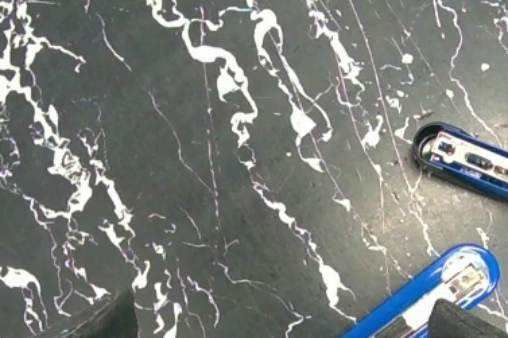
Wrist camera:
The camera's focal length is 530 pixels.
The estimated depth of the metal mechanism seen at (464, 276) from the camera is 319 mm.
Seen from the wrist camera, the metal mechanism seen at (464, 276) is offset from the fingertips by 109 mm to the right.
